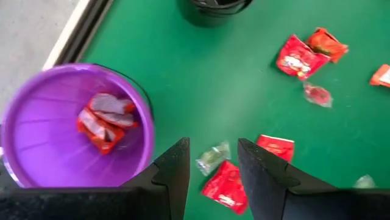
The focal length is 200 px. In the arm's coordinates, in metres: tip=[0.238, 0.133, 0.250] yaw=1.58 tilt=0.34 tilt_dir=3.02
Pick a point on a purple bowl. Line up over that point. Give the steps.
Purple bowl: pixel (36, 128)
Going straight down, the gripper lands at: (196, 120)
Gap right in the picture ≈ -0.207 m
Gap up in the picture ≈ -0.003 m
Picture right, in the arm's axes = (cos(yaw), sin(yaw)) = (cos(1.58), sin(1.58)) = (-0.009, 1.000)
Picture up, in the arm's axes = (-sin(yaw), cos(yaw)) = (-1.000, -0.009)
Move = gap right × picture right + gap up × picture up = -0.207 × (-0.009, 1.000) + (-0.003) × (-1.000, -0.009) = (0.005, -0.207) m
Goal = tip + move = (0.238, 0.133) + (0.005, -0.207) = (0.243, -0.074) m
Length of the move = √(0.005² + (-0.207)²) = 0.207 m
Lined up to begin with (within 0.02 m)? 0.207 ≥ 0.02, so no
